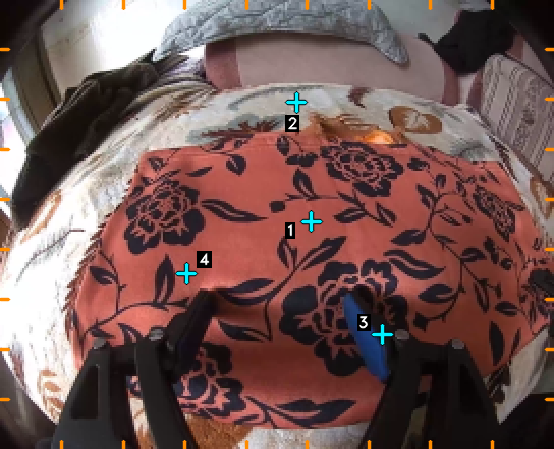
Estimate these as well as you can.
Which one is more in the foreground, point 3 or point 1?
point 3
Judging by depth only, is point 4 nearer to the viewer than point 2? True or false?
True
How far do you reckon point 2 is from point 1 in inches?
11.4
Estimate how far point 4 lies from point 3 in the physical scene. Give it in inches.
4.4
